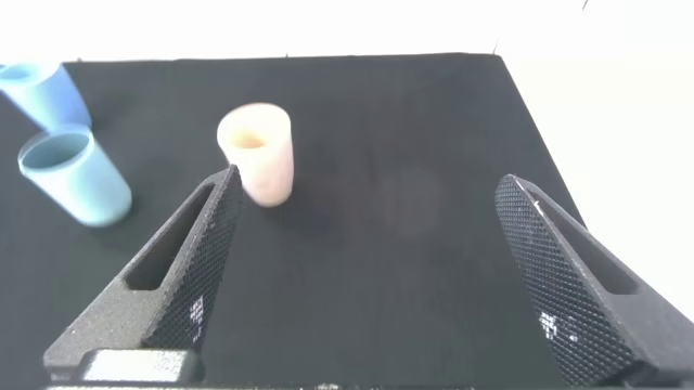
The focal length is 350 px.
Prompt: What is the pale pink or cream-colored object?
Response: A cup

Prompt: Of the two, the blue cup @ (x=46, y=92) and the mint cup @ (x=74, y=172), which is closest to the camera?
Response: The mint cup.

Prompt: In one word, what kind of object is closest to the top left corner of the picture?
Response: Cup

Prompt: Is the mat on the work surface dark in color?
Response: Yes, it is

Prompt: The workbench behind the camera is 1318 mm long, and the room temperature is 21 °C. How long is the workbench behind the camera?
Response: 1318 mm

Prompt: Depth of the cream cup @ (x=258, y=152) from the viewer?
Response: 36.5 cm.

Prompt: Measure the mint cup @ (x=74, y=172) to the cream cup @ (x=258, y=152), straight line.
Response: 19.5 cm.

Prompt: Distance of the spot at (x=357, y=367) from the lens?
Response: 31.5 cm.

